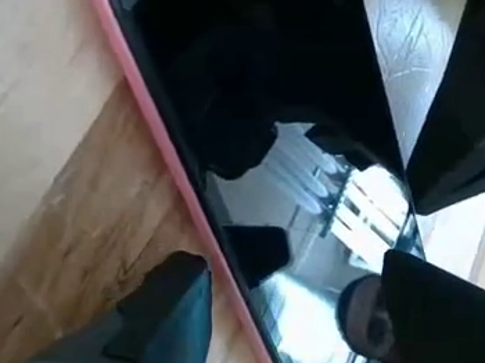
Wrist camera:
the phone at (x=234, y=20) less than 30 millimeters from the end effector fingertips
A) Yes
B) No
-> B)
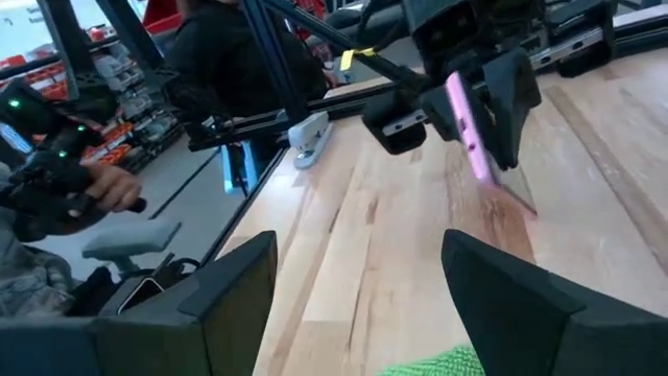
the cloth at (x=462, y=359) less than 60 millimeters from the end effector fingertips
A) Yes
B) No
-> B)
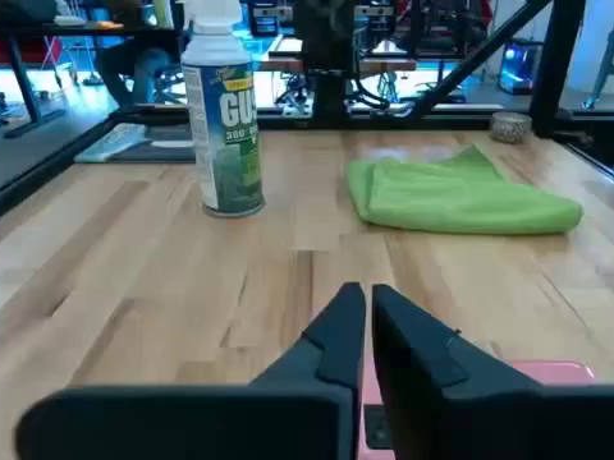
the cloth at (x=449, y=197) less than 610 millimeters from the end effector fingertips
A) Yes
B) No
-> A)
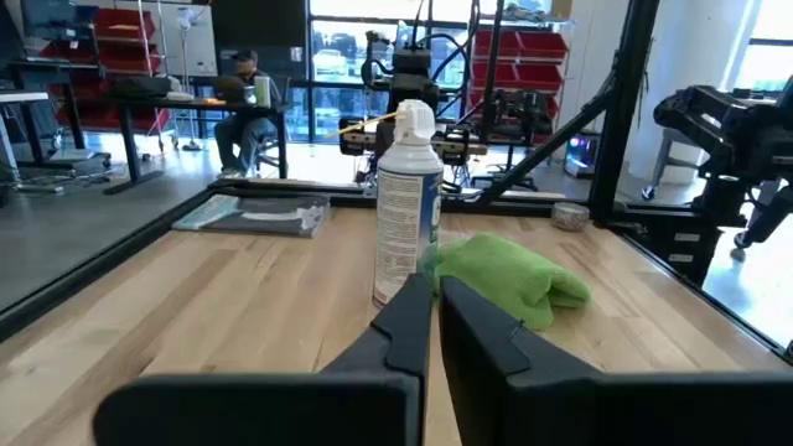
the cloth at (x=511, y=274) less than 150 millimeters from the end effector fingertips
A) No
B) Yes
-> A)
